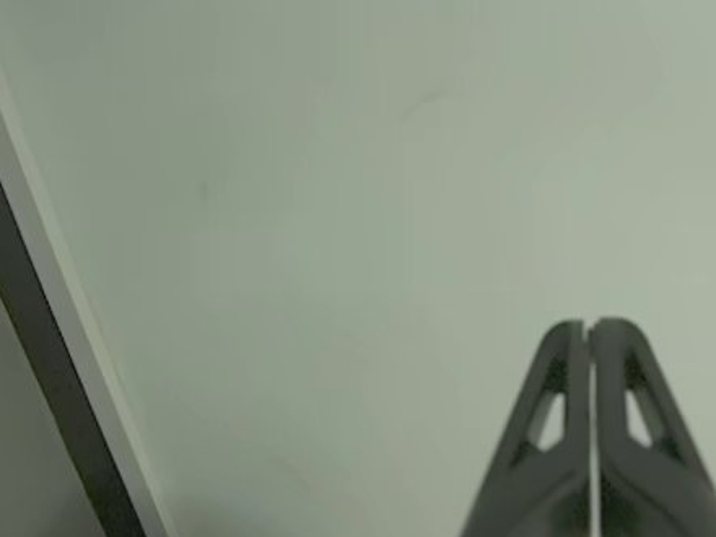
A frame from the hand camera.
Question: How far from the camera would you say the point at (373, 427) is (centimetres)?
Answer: Roughly 74.7 cm.

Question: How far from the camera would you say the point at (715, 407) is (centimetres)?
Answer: Roughly 63.9 cm.

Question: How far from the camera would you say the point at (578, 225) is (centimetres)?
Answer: Roughly 59.2 cm.

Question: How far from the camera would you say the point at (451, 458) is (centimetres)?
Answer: Roughly 74.2 cm.

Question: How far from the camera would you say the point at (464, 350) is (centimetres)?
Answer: Roughly 67.8 cm.

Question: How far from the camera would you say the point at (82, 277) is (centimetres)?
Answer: Roughly 74.5 cm.

